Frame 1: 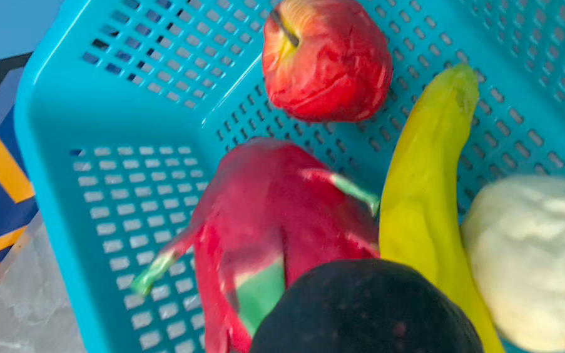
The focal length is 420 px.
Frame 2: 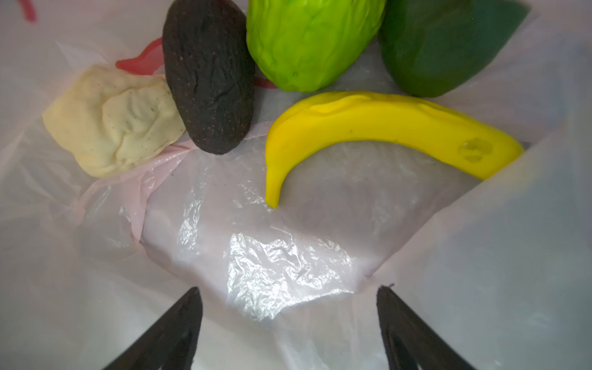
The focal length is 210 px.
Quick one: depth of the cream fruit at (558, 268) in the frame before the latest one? 5.4 inches
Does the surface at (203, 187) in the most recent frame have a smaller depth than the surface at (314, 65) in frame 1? yes
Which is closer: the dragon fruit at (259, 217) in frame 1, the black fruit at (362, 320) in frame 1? the black fruit
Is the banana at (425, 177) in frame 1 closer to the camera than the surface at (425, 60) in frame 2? no
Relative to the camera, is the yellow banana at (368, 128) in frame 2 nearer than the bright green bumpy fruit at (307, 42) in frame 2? no
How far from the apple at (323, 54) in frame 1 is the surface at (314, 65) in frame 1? 0.3 inches
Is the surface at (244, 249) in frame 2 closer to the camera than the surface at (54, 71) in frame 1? yes
